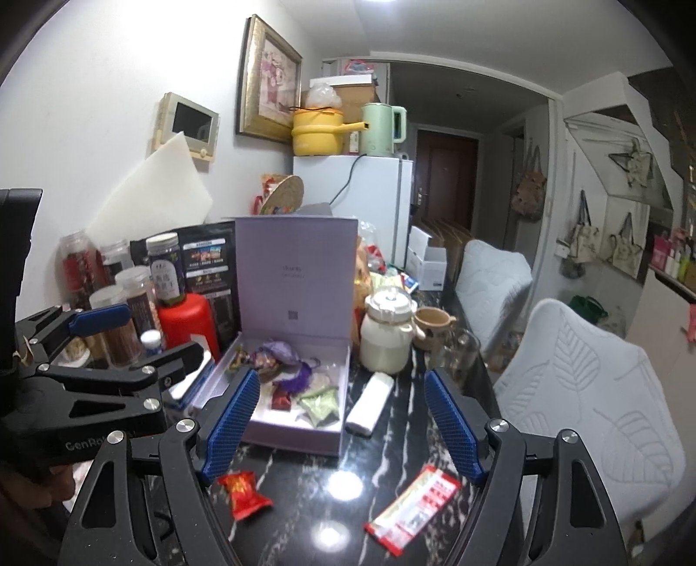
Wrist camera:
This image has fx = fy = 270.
Give the depth of the black marble table at pixel 304,513 relative to the camera. No need to be exact.
243 mm
Give the depth of the spot at pixel 376,276 relative to the camera. No need to be exact.
764 mm
Give the depth of the spot at pixel 563,351 relative to the camera. No need to be exact.
336 mm
Give the depth of the spot at pixel 547,363 relative to the camera. No need to be exact.
359 mm
Give the depth of the spot at pixel 490,336 relative to the camera. No need to be exact.
569 mm
